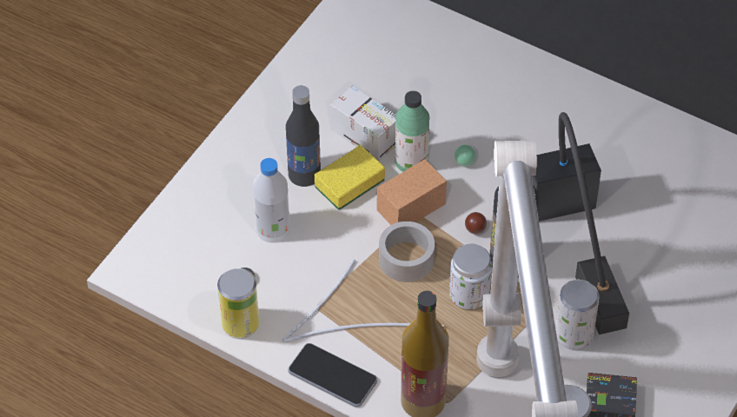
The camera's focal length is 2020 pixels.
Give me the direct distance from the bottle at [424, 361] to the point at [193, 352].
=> A straight line from the bottle at [424, 361] to the point at [193, 352] would be 116 cm long.
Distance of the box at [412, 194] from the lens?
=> From the viewpoint of this photo, the box at [412, 194] is 358 cm away.
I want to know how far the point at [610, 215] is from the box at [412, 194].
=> Straight-line distance, the point at [610, 215] to the box at [412, 194]: 37 cm.
